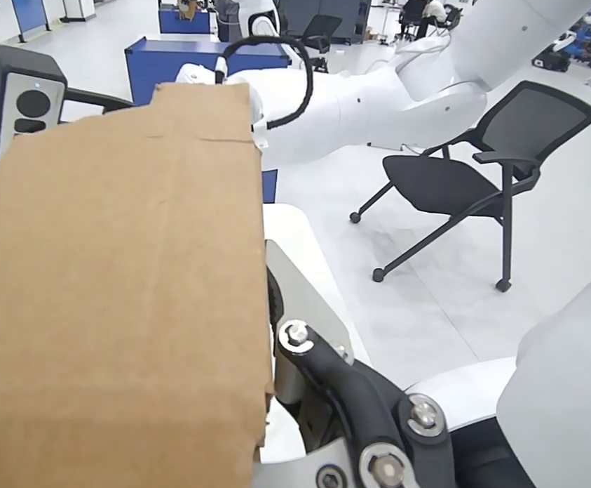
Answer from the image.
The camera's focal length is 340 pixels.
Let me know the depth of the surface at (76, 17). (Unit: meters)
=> Looks like 5.728 meters.
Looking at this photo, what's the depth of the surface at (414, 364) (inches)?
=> Close to 48.9 inches.
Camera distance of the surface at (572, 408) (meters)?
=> Roughly 0.305 meters from the viewpoint.
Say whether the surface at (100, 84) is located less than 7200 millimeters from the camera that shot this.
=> Yes
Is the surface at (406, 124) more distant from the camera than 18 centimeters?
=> Yes
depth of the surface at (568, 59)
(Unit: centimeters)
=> Close to 636.4 centimeters.
